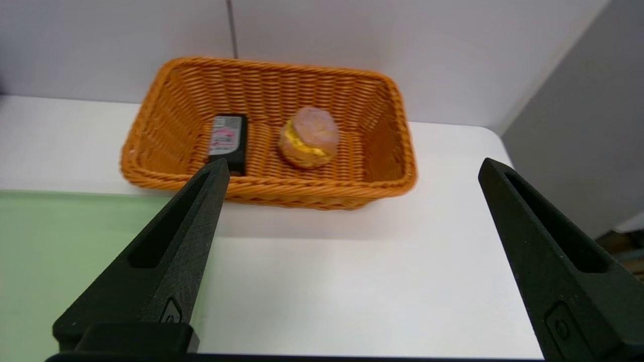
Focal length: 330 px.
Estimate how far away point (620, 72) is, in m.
0.459
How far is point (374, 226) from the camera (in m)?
0.396
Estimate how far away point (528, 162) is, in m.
0.611
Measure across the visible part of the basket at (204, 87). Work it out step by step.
Physical span ≈ 29.5 cm
Edges: (134, 122), (411, 146)
Span in pixels = √((411 - 134)² + (146 - 122)²) = 278 px
